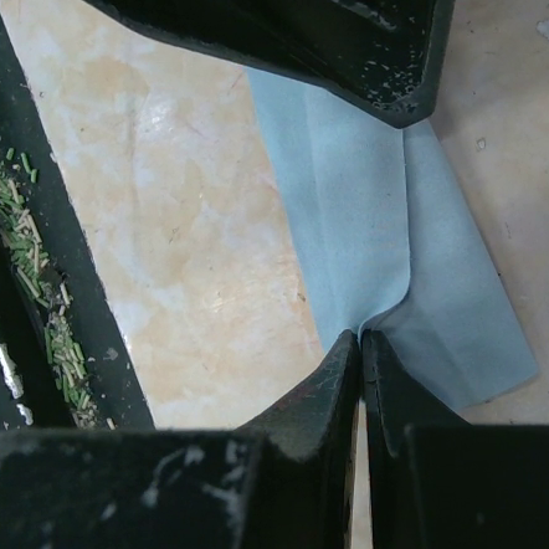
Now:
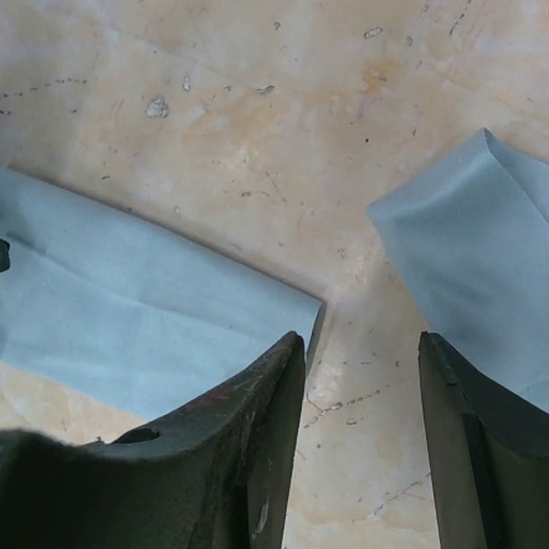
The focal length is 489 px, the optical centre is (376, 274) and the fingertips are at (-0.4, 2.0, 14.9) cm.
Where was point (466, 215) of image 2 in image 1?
out of view
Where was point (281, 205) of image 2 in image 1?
out of view
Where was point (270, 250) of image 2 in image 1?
[537, 262]
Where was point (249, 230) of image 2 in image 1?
[533, 225]
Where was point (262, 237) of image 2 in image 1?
[540, 244]
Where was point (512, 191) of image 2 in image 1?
out of view
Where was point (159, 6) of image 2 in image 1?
out of view
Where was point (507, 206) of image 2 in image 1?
out of view
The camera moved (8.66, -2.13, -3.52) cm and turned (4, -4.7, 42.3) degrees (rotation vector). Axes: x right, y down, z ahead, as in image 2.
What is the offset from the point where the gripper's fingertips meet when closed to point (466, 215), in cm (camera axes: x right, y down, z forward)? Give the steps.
Same point in image 1: out of view, so can't triangulate
Depth ≈ 14.3 cm
Right of the camera = (x - centre x) · depth / focal length = (466 - 376) · 14.3 / 489 = 2.6 cm
Down from the camera = (y - centre y) · depth / focal length = (215 - 274) · 14.3 / 489 = -1.7 cm
Offset = (right, down, depth) - fingertips = (2.6, -1.7, 14.3) - (-0.4, 2.0, 14.9) = (3.0, -3.7, -0.6) cm
Would closing now pinch that exact spot? no
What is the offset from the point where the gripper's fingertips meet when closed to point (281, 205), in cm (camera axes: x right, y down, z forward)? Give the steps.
Same point in image 1: out of view, so can't triangulate
Depth ≈ 17.6 cm
Right of the camera = (x - centre x) · depth / focal length = (281 - 376) · 17.6 / 489 = -3.4 cm
Down from the camera = (y - centre y) · depth / focal length = (205 - 274) · 17.6 / 489 = -2.5 cm
Offset = (right, down, depth) - fingertips = (-3.4, -2.5, 17.6) - (-0.4, 2.0, 14.9) = (-3.0, -4.5, 2.7) cm
Would closing now pinch that exact spot? no
